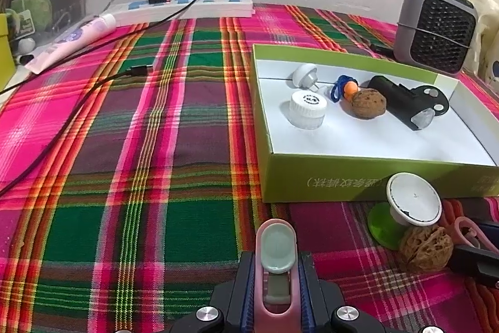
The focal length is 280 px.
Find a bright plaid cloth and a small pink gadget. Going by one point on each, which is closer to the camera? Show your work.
Bright plaid cloth: at (140, 212), depth ~ 14.1 cm
Small pink gadget: at (276, 317), depth ~ 9.8 cm
Depths: 9.8 < 14.1
Closer to the camera: small pink gadget
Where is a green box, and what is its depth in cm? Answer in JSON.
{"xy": [465, 153], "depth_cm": 22.0}
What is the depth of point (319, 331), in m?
0.074
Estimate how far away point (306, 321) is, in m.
0.082
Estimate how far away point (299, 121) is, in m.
0.198
